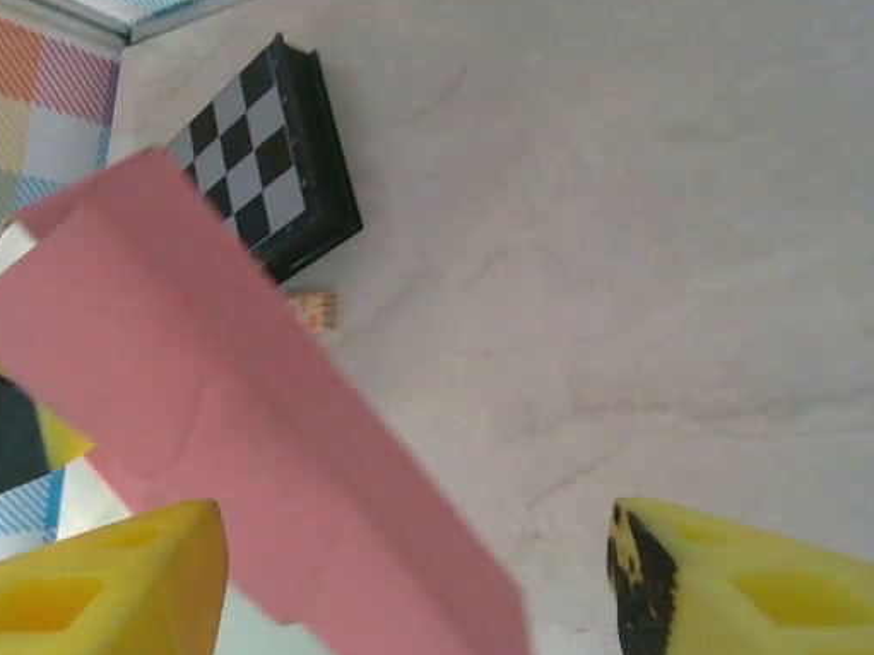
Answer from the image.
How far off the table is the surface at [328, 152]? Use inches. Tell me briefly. Measured up from the table, the surface at [328, 152] is at 0.7 inches.
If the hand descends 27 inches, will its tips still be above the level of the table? no
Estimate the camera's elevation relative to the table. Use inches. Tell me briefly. The camera is 14.7 inches above the table.
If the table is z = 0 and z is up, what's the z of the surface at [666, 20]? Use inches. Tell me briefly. Relative to the table, the height of the surface at [666, 20] is 0.0 inches.
